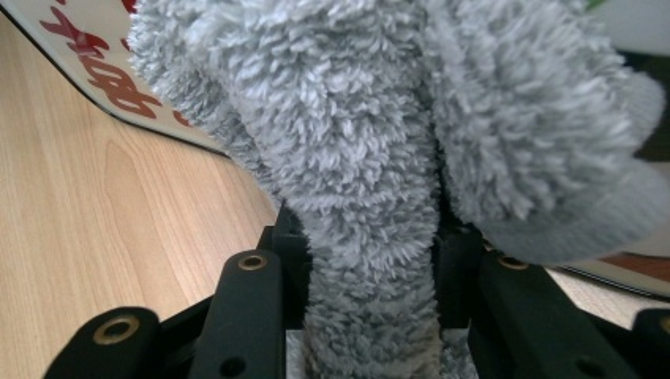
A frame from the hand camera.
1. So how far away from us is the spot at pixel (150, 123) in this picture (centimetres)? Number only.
19.0
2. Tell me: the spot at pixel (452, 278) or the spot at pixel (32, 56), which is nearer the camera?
spot at pixel (452, 278)
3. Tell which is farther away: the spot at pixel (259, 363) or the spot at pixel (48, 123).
spot at pixel (48, 123)
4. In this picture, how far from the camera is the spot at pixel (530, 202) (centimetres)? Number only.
6.1
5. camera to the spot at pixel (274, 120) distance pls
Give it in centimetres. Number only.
7.0
